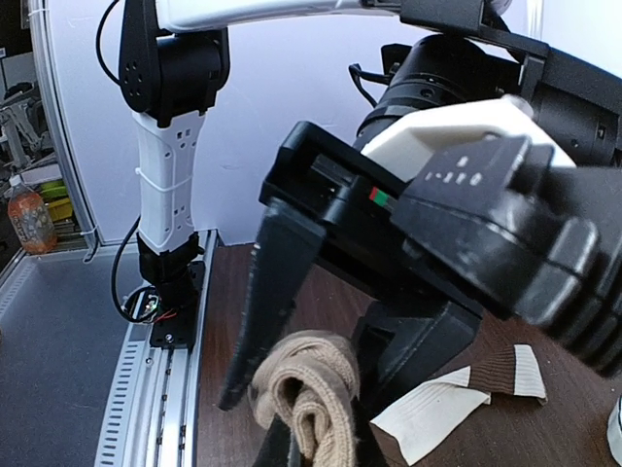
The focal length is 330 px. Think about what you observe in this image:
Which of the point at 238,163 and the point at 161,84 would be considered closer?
the point at 161,84

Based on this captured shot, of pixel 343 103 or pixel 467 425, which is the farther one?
pixel 343 103

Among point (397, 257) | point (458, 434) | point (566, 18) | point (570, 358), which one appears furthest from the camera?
point (566, 18)

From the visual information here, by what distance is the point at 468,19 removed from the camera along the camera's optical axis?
104mm

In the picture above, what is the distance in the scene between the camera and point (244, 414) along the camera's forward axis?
34.6 cm

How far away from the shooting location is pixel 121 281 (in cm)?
54.5

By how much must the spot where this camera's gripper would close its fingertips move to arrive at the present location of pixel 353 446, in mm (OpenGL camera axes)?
(7, 7, 29)

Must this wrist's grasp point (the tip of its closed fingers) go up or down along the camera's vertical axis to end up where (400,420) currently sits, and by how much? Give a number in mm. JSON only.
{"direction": "down", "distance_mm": 165}

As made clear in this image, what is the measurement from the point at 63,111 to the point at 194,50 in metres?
0.47

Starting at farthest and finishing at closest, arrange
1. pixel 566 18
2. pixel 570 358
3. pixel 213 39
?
pixel 566 18
pixel 570 358
pixel 213 39

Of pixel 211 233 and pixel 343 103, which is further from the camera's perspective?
pixel 211 233

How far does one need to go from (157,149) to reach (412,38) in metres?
0.51

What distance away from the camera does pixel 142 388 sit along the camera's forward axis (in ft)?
1.19

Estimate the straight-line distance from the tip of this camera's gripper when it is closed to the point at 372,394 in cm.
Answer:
2.4

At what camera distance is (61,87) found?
46.7 cm

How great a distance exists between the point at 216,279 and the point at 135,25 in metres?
0.44

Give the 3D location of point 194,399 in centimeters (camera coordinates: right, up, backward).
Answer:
(-15.3, -21.1, -36.0)

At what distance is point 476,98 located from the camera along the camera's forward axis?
0.13 metres

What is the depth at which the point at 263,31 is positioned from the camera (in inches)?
19.86

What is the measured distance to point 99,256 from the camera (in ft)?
2.00

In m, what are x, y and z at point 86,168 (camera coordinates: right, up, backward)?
(-0.475, 0.129, -0.562)

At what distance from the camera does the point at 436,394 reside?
0.35m

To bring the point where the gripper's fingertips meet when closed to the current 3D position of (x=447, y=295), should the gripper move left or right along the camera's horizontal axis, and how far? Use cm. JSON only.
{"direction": "right", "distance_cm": 4.2}

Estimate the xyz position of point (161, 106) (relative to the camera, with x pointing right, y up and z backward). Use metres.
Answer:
(-0.131, 0.106, -0.247)

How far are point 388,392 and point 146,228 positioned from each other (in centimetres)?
37.2

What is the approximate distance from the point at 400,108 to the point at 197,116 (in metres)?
0.23

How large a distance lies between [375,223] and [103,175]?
26.31 inches
